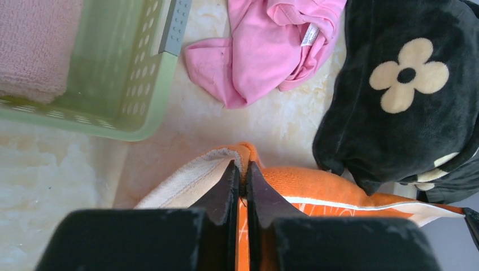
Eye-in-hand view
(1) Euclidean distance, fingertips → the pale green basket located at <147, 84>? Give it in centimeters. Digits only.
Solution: 9.2
